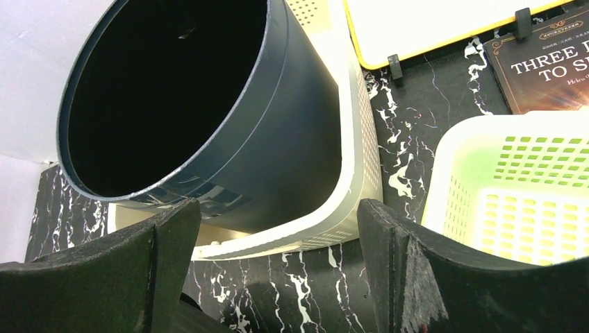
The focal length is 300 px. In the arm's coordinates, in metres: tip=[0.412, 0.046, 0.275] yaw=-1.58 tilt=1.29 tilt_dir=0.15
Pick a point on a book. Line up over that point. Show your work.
Book: at (549, 69)
Where the gripper would land: (328, 226)
Gap right in the picture ≈ 0.208 m
Gap up in the picture ≈ 0.185 m
Picture right, in the arm's axes = (cos(yaw), sin(yaw)) = (cos(-1.58), sin(-1.58)) = (-0.009, -1.000)
Picture up, in the arm's axes = (-sin(yaw), cos(yaw)) = (1.000, -0.009)
Move = gap right × picture right + gap up × picture up = 0.208 × (-0.009, -1.000) + 0.185 × (1.000, -0.009) = (0.183, -0.210) m
Goal = tip + move = (0.412, 0.046) + (0.183, -0.210) = (0.595, -0.164) m
Length of the move = √(0.183² + (-0.210)²) = 0.279 m
Lined up before moving (within 0.02 m)? 0.279 ≥ 0.02, so no
